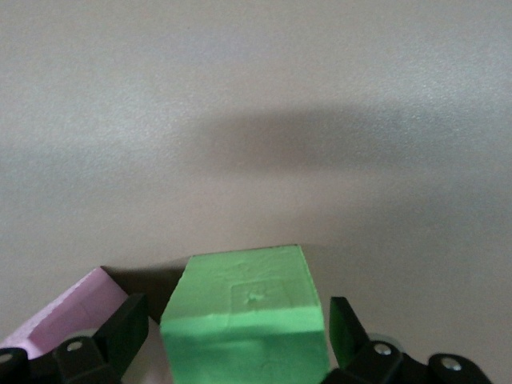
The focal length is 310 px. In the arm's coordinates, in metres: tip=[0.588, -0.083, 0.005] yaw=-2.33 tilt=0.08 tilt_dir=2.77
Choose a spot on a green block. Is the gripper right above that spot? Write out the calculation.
Green block: pixel (249, 312)
Spot straight below the gripper: (239, 312)
Offset right in the picture ≈ 0.006 m
Offset up in the picture ≈ 0.028 m
Picture right, in the arm's axes = (cos(yaw), sin(yaw)) = (cos(-2.33), sin(-2.33)) = (-0.688, -0.725)
Picture up, in the arm's axes = (-sin(yaw), cos(yaw)) = (0.725, -0.688)
Move = offset right × picture right + offset up × picture up = 0.006 × (-0.688, -0.725) + 0.028 × (0.725, -0.688) = (0.016, -0.024) m
Goal = tip + move = (0.588, -0.083) + (0.016, -0.024) = (0.604, -0.107) m
Distance to move = √(0.016² + (-0.024)²) = 0.029 m
Lined up (within 0.02 m)? 0.029 ≥ 0.02, so no
